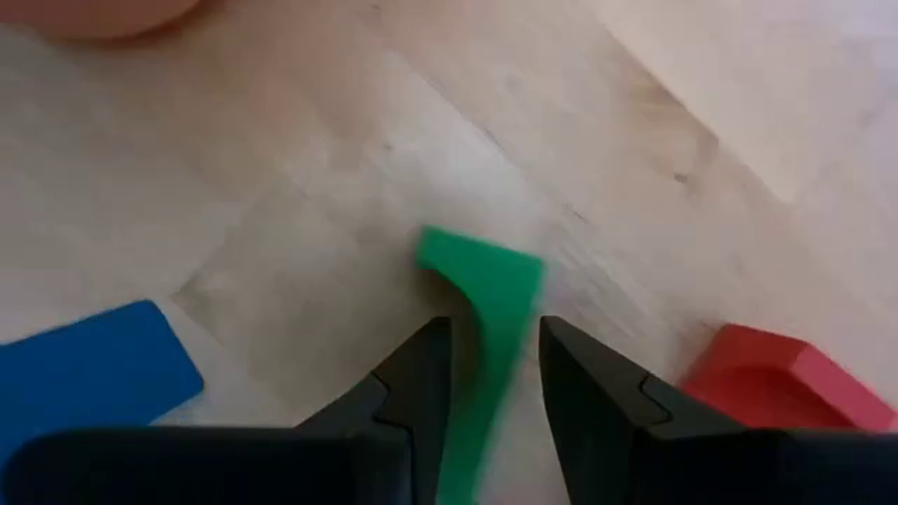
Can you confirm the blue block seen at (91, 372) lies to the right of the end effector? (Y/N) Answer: N
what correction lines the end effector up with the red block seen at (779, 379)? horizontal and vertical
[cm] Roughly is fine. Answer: Right 7 cm; down 1 cm
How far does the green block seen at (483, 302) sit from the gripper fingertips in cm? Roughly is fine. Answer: About 1 cm
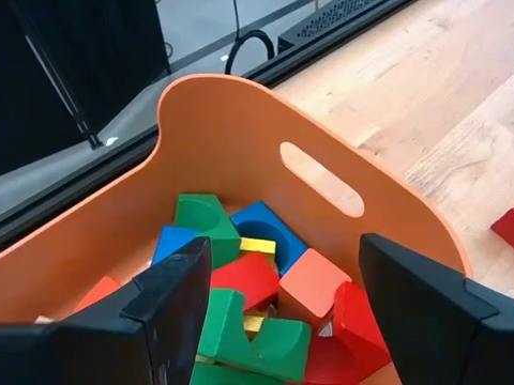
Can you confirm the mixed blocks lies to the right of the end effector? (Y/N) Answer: N
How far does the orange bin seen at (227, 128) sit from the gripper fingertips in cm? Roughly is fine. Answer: About 13 cm
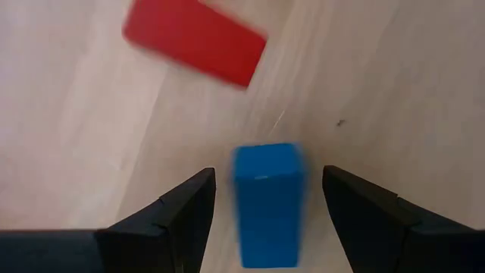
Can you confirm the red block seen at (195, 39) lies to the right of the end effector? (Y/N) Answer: N
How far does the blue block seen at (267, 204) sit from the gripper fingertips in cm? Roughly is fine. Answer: About 1 cm
